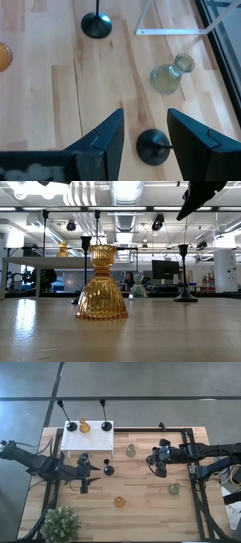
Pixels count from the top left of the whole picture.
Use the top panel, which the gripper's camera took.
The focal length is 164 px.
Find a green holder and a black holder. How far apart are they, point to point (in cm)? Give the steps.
Green holder: at (167, 78), depth ~ 33.2 cm
Black holder: at (153, 146), depth ~ 30.6 cm
Difference in the image plane ~ 13.4 cm
Depth difference = 33.2 - 30.6 = 2.6 cm
Total distance = sqrt(difference in the image plane**2 + depth difference**2) = sqrt(13.4**2 + 2.6**2) = 13.6 cm
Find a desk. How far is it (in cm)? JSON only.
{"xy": [49, 100], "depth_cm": 30.2}
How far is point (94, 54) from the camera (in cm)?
35.4
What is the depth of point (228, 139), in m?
0.065
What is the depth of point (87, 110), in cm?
31.4
